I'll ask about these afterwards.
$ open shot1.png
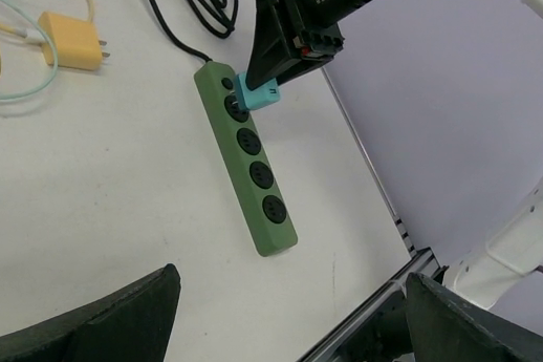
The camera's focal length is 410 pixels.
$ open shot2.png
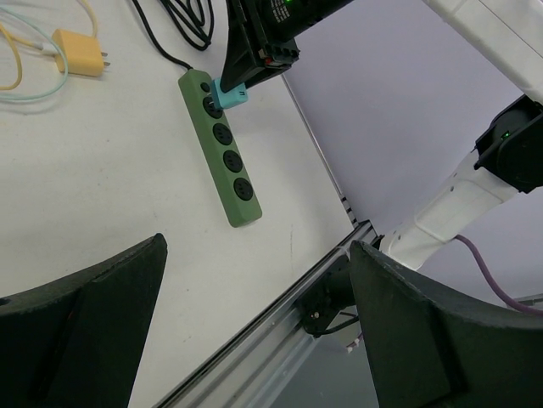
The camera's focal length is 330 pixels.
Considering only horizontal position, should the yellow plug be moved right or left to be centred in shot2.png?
right
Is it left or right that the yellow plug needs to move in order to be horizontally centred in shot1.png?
right
